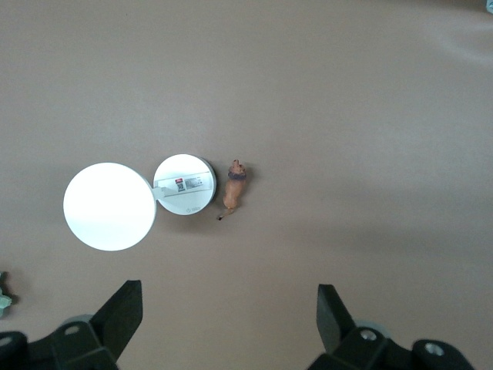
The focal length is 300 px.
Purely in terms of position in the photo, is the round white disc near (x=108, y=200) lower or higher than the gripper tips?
higher
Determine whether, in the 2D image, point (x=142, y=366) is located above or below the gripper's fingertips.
below
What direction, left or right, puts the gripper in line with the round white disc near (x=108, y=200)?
left
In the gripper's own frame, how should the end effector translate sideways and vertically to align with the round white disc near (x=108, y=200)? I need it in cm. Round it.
left by 17 cm; up by 3 cm
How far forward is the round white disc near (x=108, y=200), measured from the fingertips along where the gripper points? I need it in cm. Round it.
23 cm
